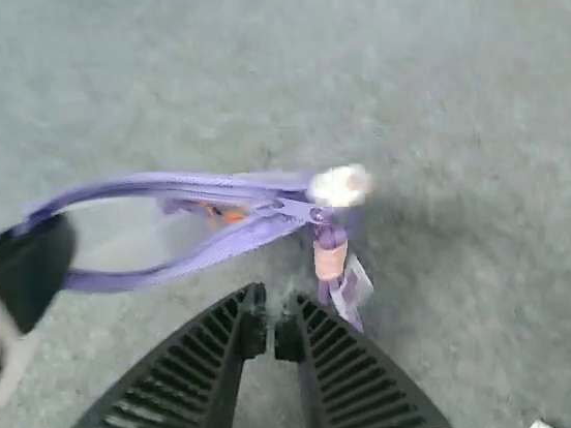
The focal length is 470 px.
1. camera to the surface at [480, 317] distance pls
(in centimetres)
32.0 centimetres.
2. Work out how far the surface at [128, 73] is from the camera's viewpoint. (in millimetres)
468 millimetres.
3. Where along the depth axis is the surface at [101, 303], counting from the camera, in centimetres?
38.8 centimetres.
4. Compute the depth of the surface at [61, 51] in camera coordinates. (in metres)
0.498 metres.
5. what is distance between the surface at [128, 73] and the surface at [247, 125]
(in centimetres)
14.1 centimetres.
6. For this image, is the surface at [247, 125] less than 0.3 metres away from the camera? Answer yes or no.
No.
